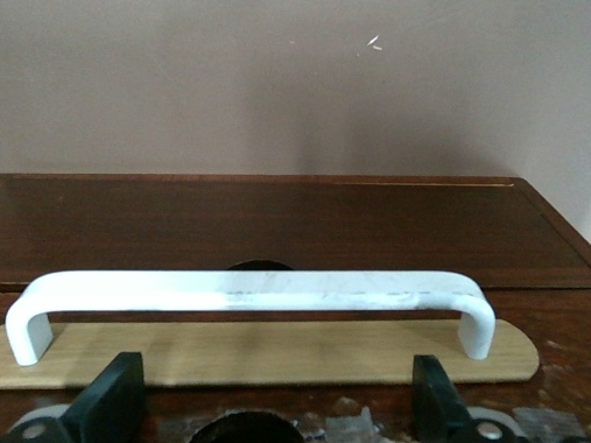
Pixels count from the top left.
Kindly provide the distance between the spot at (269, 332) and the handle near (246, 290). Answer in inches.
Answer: 1.3
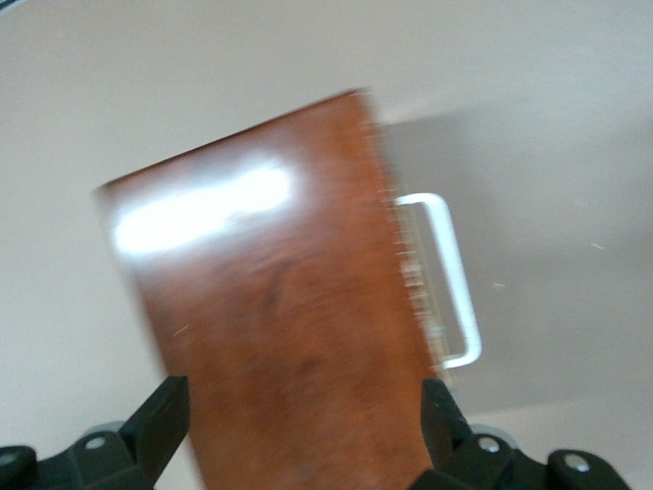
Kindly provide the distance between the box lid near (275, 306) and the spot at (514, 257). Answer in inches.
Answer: 12.6
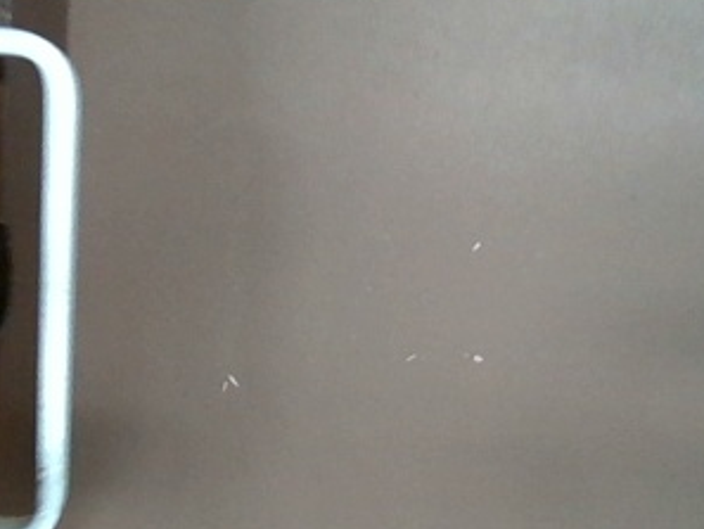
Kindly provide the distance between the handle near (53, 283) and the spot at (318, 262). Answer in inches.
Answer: 7.4
